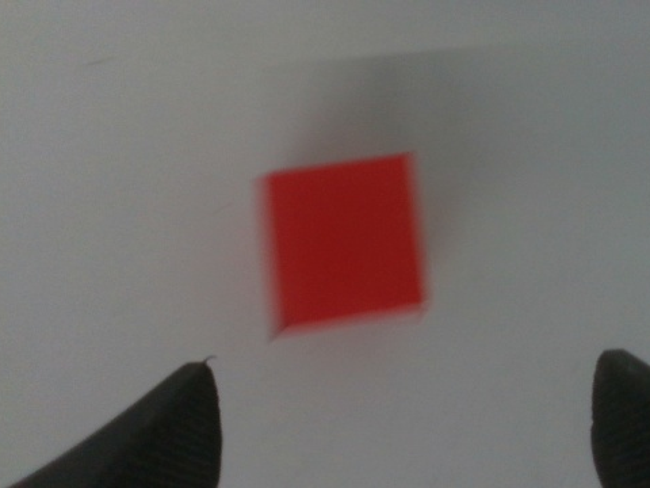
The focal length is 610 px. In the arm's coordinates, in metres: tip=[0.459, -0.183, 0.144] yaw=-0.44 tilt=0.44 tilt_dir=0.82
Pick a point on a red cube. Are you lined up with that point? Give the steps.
Red cube: at (341, 204)
Spot straight below the gripper: (356, 331)
Offset right in the picture ≈ -0.007 m
Offset up in the picture ≈ 0.045 m
Picture right, in the arm's axes = (cos(yaw), sin(yaw)) = (cos(-0.44), sin(-0.44)) = (0.905, -0.426)
Picture up, in the arm's axes = (-sin(yaw), cos(yaw)) = (0.426, 0.905)
Move = offset right × picture right + offset up × picture up = -0.007 × (0.905, -0.426) + 0.045 × (0.426, 0.905) = (0.013, 0.044) m
New position = tip + move = (0.459, -0.183) + (0.013, 0.044) = (0.472, -0.139) m
Length of the move = √(0.013² + 0.044²) = 0.046 m
Lined up (within 0.02 m)? 0.046 ≥ 0.02, so no
